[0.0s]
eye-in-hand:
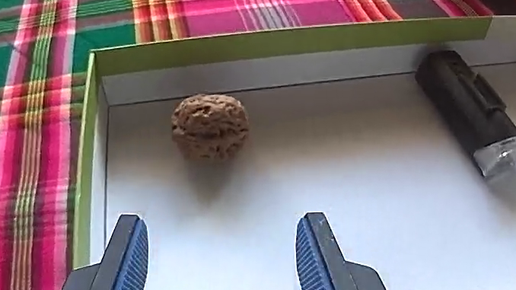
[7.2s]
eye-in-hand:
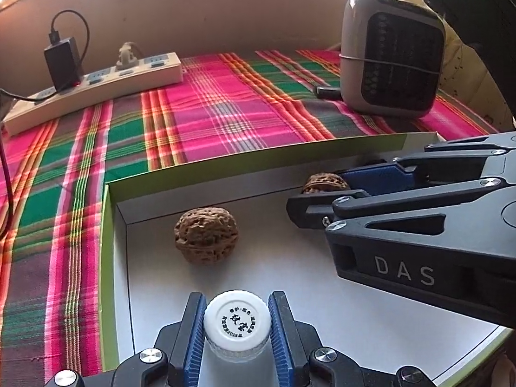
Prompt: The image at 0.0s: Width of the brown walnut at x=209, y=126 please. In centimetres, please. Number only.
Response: 3.2

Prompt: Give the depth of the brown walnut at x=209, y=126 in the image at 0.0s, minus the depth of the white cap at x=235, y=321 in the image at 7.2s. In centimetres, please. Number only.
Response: 7.6

